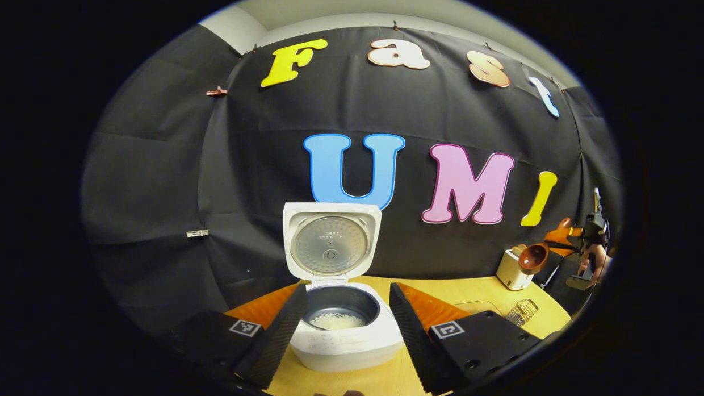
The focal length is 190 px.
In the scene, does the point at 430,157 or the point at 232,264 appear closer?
the point at 430,157

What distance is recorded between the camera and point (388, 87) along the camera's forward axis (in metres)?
0.52

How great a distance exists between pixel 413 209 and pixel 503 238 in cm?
47.6

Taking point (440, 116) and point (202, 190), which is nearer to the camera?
point (440, 116)

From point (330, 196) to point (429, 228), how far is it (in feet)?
1.26

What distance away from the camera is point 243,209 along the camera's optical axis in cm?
70.2

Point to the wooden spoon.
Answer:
(534, 258)

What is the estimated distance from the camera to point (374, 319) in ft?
1.03

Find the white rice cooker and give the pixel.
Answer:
[351, 350]

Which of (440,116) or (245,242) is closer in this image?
(440,116)

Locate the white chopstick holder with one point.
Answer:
[513,271]

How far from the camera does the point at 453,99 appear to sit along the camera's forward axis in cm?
47.5

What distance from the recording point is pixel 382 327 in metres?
0.28

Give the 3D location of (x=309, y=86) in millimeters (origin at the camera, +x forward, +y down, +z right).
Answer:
(561, -486, -162)

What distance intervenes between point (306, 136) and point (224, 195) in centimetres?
45.3

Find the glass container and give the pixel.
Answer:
(520, 312)

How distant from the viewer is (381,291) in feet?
2.10

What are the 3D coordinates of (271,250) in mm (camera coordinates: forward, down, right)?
(762, 277, -381)

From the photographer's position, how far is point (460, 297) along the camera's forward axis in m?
0.53

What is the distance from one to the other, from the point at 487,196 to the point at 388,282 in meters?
0.58

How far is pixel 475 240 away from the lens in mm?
594
